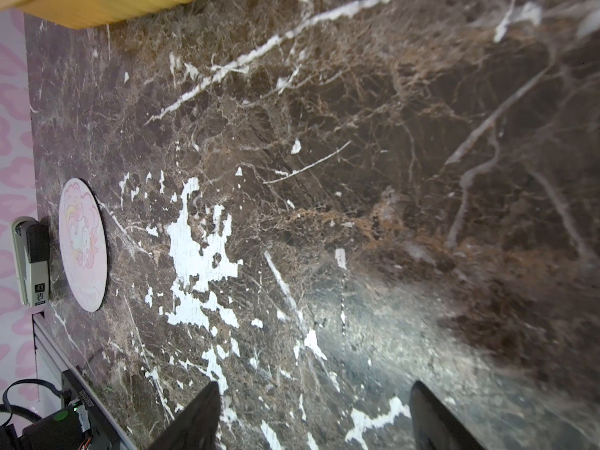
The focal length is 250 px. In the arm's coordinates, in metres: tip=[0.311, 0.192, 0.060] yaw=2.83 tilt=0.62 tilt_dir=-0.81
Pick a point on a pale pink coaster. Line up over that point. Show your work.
Pale pink coaster: at (84, 255)
Spot straight below the gripper: (372, 310)
Error right in the image ≈ -0.413 m
Error up in the image ≈ -0.038 m, after correcting for the viewing angle (in raw pixels, the point is above the landing spot)
Image right, in the arm's axes = (cos(yaw), sin(yaw)) = (cos(2.83), sin(2.83)) = (-0.952, 0.307)
Image up, in the arm's axes = (-sin(yaw), cos(yaw)) = (-0.307, -0.952)
Move = error right × image right + error up × image up = -0.413 × (-0.952, 0.307) + (-0.038) × (-0.307, -0.952) = (0.405, -0.091) m
Target = tip + move = (0.311, 0.192) + (0.405, -0.091) = (0.716, 0.101) m
Length of the move = √(0.405² + (-0.091)²) = 0.415 m
Lined up before moving (within 0.02 m)? 0.415 ≥ 0.02, so no
